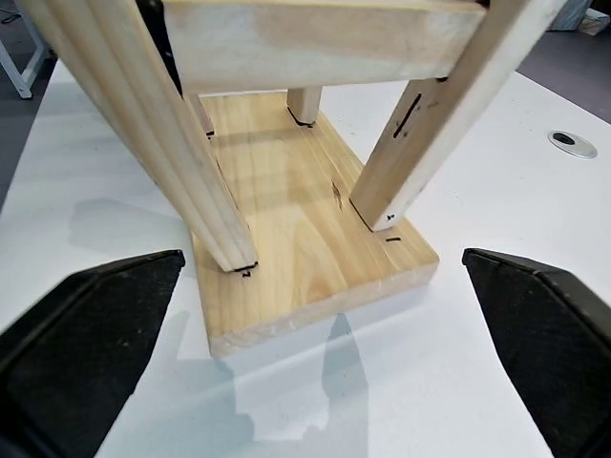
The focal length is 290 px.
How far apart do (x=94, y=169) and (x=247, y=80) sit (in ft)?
0.764

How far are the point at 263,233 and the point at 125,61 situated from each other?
0.408 feet

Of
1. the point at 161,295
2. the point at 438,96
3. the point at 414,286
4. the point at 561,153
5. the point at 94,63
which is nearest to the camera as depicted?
the point at 94,63

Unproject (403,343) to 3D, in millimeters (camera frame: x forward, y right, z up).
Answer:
(167, 49, -58)

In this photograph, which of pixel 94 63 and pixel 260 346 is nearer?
pixel 94 63

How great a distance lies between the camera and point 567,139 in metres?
0.351

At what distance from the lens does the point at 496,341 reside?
0.082m

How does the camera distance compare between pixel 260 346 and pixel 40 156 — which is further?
pixel 40 156

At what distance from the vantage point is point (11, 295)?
0.168 metres

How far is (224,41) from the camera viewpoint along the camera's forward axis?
7.5 centimetres

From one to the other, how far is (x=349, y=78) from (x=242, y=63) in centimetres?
3.7

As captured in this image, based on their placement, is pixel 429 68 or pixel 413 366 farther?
pixel 413 366

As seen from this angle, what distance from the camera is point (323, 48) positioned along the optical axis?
8.6cm

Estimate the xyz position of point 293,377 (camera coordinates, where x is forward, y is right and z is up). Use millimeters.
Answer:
(150, -13, -70)

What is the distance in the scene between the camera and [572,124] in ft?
1.244

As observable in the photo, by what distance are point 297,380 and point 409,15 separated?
15.7 centimetres

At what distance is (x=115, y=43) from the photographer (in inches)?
2.46

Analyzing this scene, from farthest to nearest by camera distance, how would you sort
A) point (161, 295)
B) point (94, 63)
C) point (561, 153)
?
point (561, 153), point (161, 295), point (94, 63)

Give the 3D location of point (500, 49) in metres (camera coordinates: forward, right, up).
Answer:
(0.097, 0.061, 0.065)

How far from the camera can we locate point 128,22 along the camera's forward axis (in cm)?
6.1

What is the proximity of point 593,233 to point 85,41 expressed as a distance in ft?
1.112

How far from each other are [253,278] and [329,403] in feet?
0.246

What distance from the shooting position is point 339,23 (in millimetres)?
82
